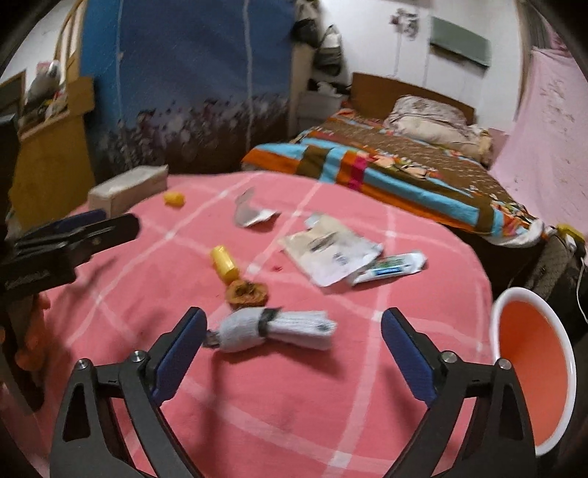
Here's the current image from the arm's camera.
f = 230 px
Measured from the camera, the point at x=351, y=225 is 22.5 centimeters away.
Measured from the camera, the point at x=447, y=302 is 14.8 centimeters away.
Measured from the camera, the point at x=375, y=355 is 12.1 centimeters away.
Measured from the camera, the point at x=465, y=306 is 14.5 centimeters away.
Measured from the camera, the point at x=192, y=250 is 19.2 centimeters away.
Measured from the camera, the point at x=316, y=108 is 187.1 centimeters away.
